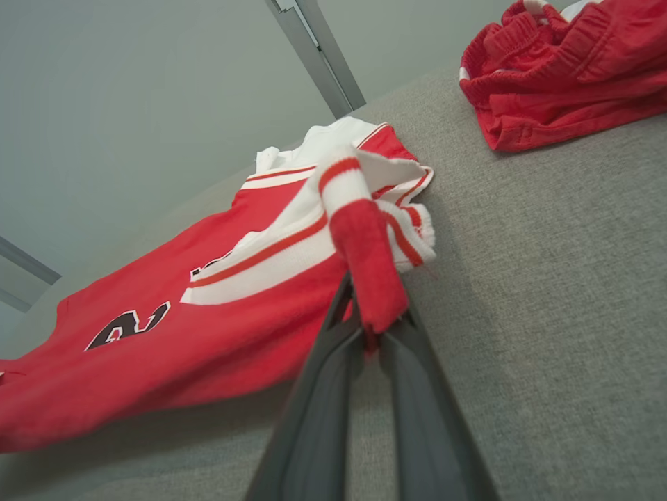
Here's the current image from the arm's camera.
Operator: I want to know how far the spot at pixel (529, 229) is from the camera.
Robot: 6 inches
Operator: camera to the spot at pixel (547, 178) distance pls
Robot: 7 inches
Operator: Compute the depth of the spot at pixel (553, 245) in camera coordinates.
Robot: 6 inches
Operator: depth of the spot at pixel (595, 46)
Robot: 6 inches
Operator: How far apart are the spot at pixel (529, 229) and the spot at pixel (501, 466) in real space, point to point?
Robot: 4 inches
